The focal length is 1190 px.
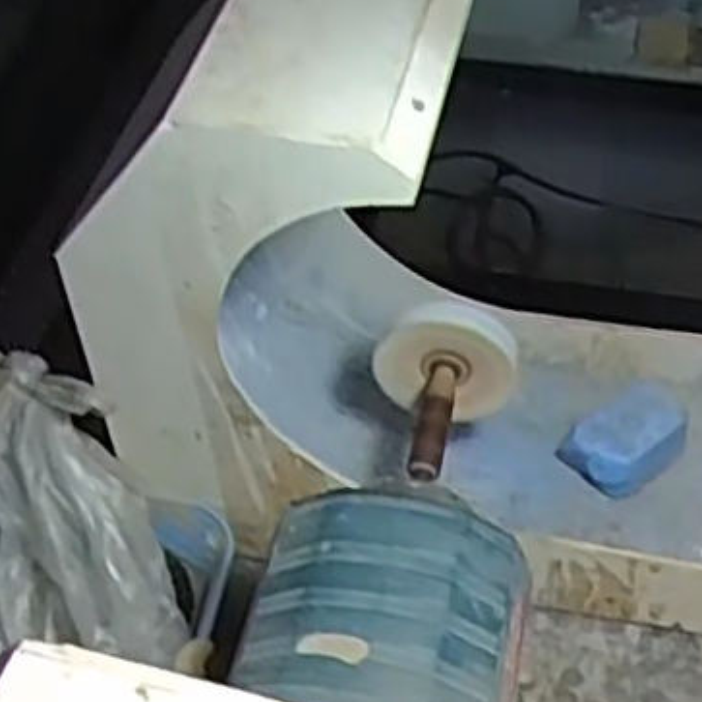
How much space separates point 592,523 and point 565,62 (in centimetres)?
51.9

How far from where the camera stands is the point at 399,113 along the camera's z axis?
50.5 centimetres

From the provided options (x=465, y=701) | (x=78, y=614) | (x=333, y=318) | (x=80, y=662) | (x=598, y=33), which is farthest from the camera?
(x=598, y=33)

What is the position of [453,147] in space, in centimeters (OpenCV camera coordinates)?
(15.4, -30.5, 178.2)

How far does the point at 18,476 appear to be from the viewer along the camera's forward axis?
655 millimetres

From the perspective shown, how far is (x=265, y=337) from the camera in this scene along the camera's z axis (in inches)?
30.96

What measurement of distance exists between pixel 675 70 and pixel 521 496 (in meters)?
0.519

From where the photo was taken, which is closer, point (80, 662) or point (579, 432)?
point (80, 662)

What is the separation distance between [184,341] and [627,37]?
0.696 m

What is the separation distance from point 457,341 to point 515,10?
54.9cm

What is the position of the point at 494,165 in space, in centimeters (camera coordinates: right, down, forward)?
(21.8, -28.2, 180.0)

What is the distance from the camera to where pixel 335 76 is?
20.27 inches

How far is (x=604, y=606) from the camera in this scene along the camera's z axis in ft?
2.279

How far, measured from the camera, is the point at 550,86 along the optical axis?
43.56 inches

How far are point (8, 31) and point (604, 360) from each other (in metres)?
0.447

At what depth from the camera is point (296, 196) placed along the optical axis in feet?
1.693

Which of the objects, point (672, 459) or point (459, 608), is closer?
point (459, 608)

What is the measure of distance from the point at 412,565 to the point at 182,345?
0.176m

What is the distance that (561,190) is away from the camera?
1843 millimetres

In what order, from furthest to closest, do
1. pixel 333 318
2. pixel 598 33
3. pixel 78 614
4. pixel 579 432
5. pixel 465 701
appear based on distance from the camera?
1. pixel 598 33
2. pixel 333 318
3. pixel 579 432
4. pixel 78 614
5. pixel 465 701

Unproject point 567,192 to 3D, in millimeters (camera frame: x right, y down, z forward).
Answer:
(338, -248, 1843)

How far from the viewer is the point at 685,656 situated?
0.688 metres

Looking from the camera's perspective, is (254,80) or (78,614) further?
(78,614)
